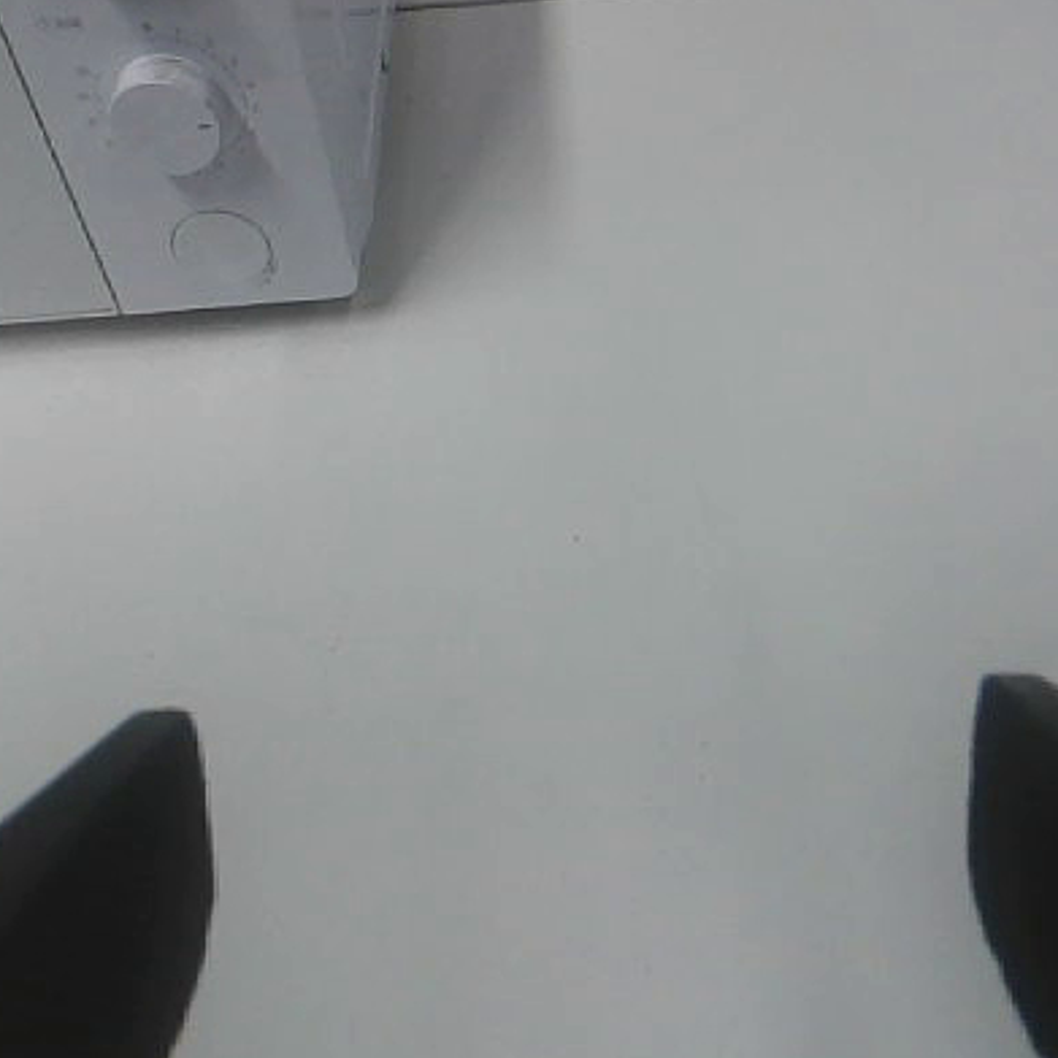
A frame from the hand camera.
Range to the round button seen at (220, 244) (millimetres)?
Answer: 498 mm
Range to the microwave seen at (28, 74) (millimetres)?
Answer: 443 mm
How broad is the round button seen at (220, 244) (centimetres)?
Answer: 3.5 cm
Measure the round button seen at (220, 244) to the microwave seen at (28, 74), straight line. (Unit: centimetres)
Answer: 8.7 cm
